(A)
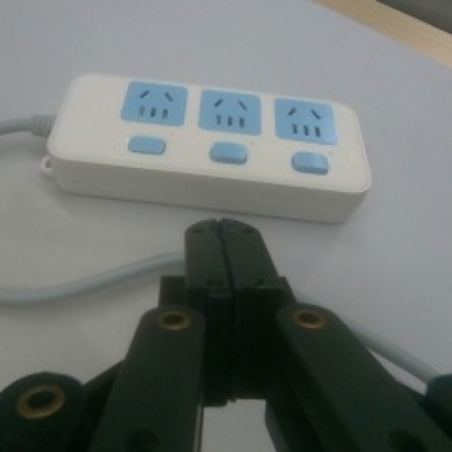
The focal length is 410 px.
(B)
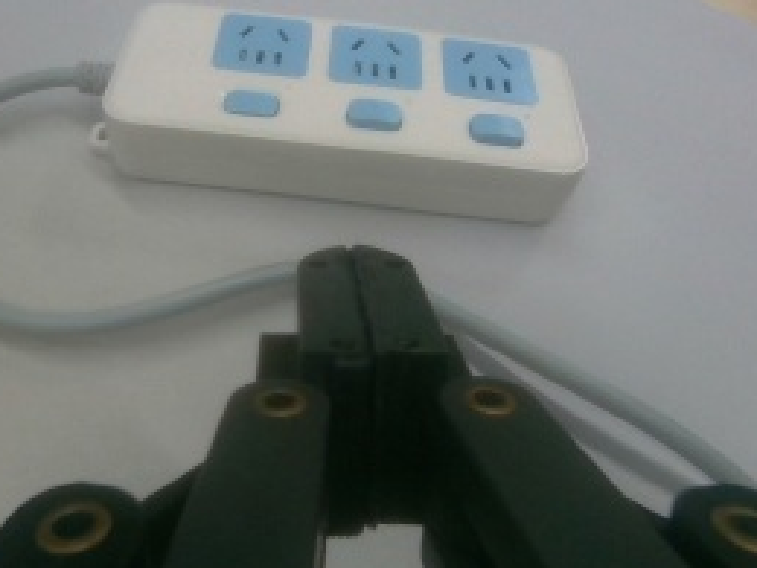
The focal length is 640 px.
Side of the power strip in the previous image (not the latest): left.
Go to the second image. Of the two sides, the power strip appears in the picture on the left.
